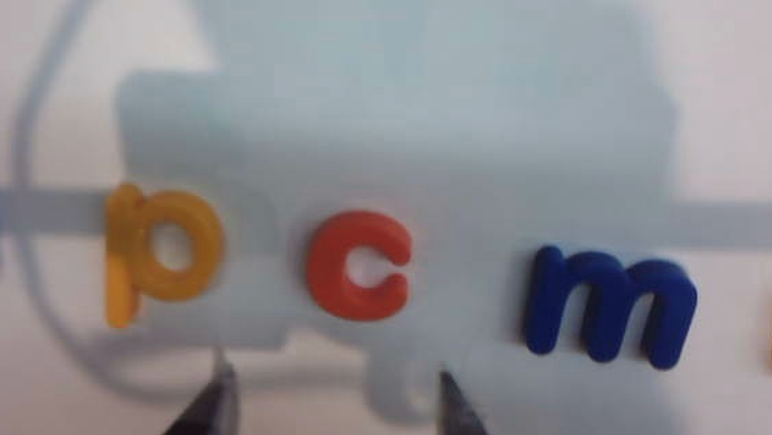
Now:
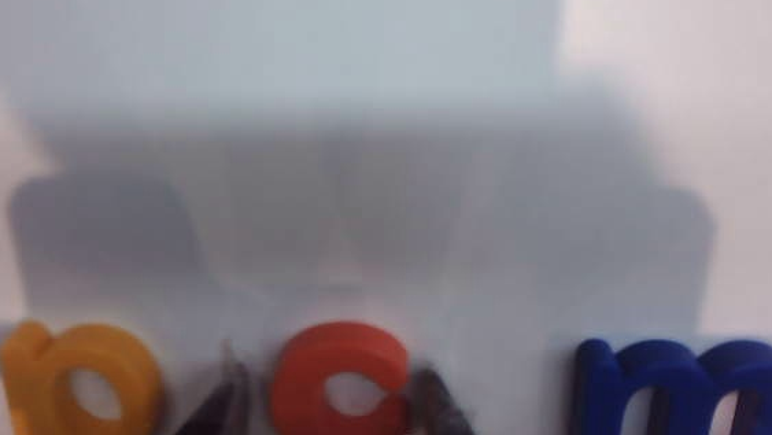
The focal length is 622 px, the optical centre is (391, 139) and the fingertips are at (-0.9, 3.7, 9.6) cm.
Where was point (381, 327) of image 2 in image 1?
[395, 217]
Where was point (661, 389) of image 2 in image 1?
[595, 287]
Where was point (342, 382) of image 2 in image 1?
[361, 252]
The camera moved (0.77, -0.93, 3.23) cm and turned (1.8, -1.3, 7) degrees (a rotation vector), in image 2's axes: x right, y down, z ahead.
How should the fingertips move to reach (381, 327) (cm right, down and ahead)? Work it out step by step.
Same point in image 1: (395, 217)
Lens distortion: small
With the camera's turn undone = (395, 217) rotated by (-1.8, 1.3, -7) degrees = (420, 235)
Shift in y = 235 - 327 = -92 px
Pixels from centre = 235 - 139 = 96 px
Depth = (focal length * move down - pixels from centre * move ahead) / shift = (622 * (-0.93) - 96 * 3.23) / (-92) = (-578.46 - 310.08) / (-92) = -888.54 / (-92) = 9.7 cm
Right of the camera = (x - centre x) * depth / focal length = (381 - 391) * 9.7 / 622 = -0.2 cm
Down from the camera = (y - centre y) * depth / focal length = (327 - 139) * 9.7 / 622 = 2.9 cm
From the fingertips = (right, down, depth) - fingertips = (-0.2, 2.9, 9.7) - (-0.9, 3.7, 9.6) = (0.7, -0.8, 0.1) cm
Is that point where the fingertips would close? maybe
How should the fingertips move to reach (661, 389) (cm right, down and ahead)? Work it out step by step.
Same point in image 1: (595, 287)
Lens distortion: small
With the camera's turn undone = (595, 287) rotated by (-1.8, 1.3, -7) degrees = (630, 282)
Shift in y = 282 - 389 = -107 px
Pixels from centre = 282 - 139 = 143 px
Depth = (focal length * move down - pixels from centre * move ahead) / shift = (622 * (-0.93) - 143 * 3.23) / (-107) = (-578.46 - 461.89) / (-107) = -1040.35 / (-107) = 9.7 cm
Right of the camera = (x - centre x) * depth / focal length = (661 - 391) * 9.7 / 622 = 4.2 cm
Down from the camera = (y - centre y) * depth / focal length = (389 - 139) * 9.7 / 622 = 3.9 cm
From the fingertips = (right, down, depth) - fingertips = (4.2, 3.9, 9.7) - (-0.9, 3.7, 9.6) = (5.1, 0.2, 0.1) cm
Is that point where the fingertips would close? no
